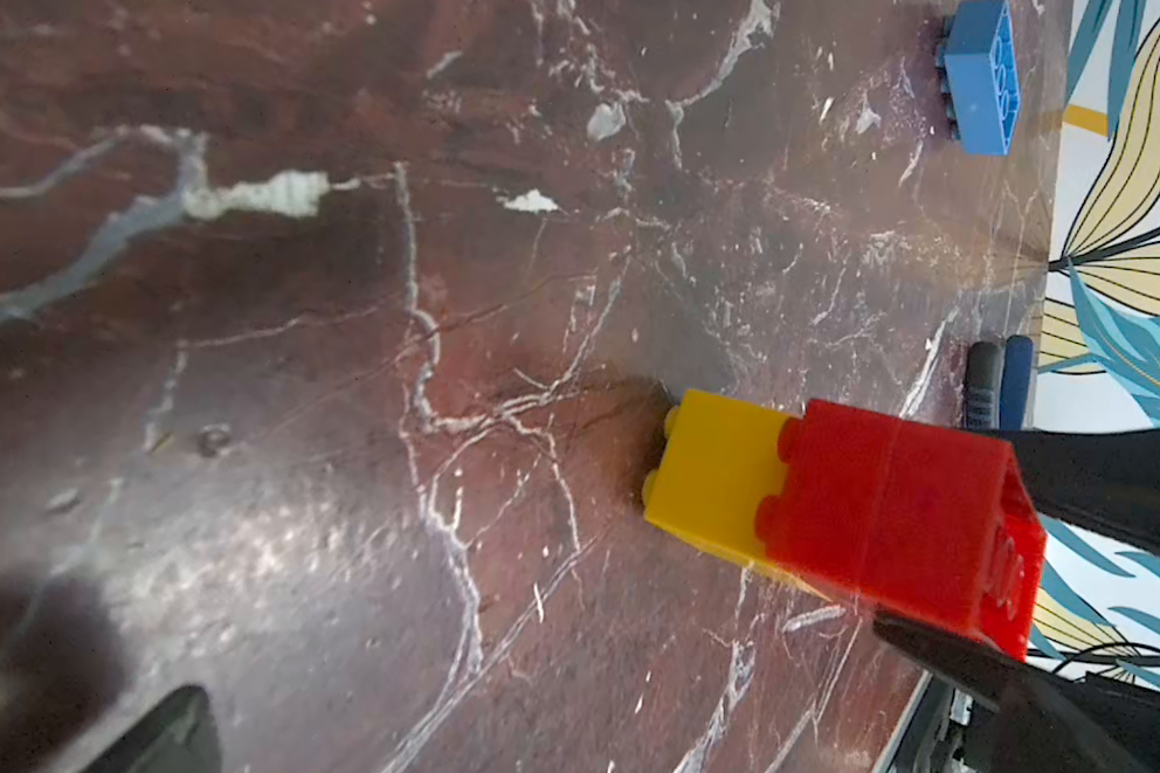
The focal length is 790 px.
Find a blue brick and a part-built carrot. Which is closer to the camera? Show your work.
Blue brick: at (981, 76), depth ~ 34.5 cm
Part-built carrot: at (847, 511), depth ~ 14.8 cm
Compare the depths: 14.8 < 34.5
Closer: part-built carrot
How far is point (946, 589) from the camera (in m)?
0.133
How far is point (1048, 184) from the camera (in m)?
0.628
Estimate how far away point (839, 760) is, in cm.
35.0
